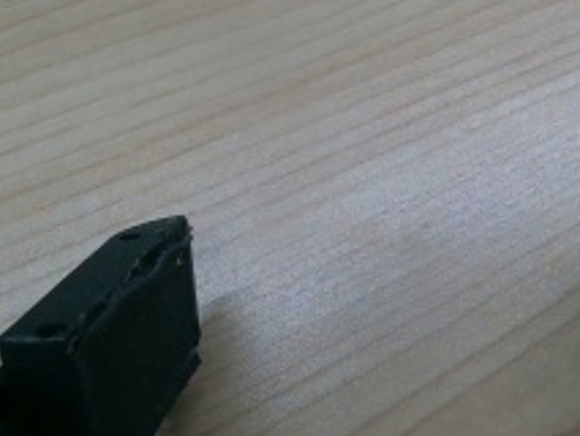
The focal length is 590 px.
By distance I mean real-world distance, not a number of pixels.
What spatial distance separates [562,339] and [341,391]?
3.9 cm

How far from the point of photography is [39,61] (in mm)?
141

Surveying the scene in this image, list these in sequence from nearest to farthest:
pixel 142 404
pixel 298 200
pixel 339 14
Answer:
pixel 142 404, pixel 298 200, pixel 339 14

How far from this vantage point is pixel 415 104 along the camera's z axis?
0.410 feet

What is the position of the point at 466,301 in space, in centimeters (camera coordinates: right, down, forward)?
(3.2, 1.5, 10.3)

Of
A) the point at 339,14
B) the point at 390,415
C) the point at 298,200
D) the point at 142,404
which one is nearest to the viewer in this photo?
the point at 142,404

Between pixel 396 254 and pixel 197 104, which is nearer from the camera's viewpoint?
pixel 396 254

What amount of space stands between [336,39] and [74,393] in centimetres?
10.0

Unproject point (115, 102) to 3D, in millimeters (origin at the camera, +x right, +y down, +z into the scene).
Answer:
(-37, -25, 133)

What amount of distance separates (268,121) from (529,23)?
0.07 meters

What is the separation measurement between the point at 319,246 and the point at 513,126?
49 millimetres

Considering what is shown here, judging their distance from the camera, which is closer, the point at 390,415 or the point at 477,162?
the point at 390,415

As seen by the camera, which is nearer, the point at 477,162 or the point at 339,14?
the point at 477,162

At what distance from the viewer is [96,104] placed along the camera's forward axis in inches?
5.26

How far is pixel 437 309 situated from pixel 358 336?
15 millimetres

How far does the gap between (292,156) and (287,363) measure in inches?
1.67

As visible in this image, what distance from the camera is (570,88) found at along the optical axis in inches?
4.85

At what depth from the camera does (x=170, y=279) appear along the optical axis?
82 mm

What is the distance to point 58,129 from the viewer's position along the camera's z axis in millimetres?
131

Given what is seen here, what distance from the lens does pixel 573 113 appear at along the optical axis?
12.0 centimetres

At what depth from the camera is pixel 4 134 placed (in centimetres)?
13.2

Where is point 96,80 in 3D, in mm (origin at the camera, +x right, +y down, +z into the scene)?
(-42, -31, 137)

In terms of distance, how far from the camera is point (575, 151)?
116 millimetres
